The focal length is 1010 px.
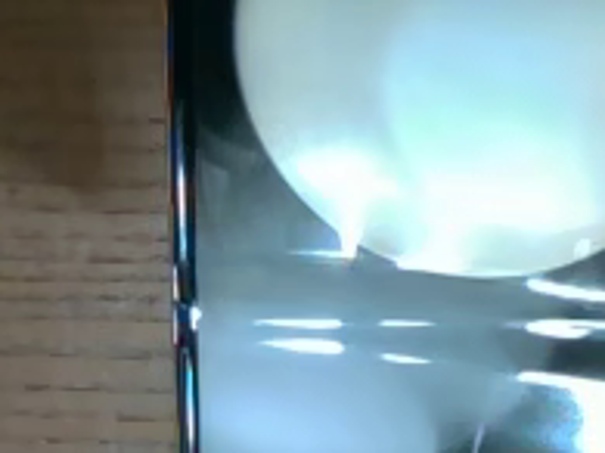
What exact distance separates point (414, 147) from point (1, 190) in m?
0.053

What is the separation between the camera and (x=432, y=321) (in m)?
0.124

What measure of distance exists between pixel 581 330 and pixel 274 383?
39 mm

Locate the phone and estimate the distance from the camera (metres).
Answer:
(494, 107), 0.110 metres

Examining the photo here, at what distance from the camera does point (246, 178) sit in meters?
0.119

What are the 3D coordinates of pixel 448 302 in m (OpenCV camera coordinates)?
(0.018, 0.009, 0.123)

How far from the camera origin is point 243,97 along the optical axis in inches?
4.51

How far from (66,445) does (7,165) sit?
42 millimetres

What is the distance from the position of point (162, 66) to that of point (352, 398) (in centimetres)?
4.8

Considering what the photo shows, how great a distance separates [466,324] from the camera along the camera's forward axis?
0.124m

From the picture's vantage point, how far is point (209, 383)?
0.437 ft

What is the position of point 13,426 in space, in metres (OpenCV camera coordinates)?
(-0.039, 0.027, 0.149)

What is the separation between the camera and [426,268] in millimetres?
121

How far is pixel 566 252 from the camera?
0.117 meters

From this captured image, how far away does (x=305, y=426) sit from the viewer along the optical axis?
0.440ft
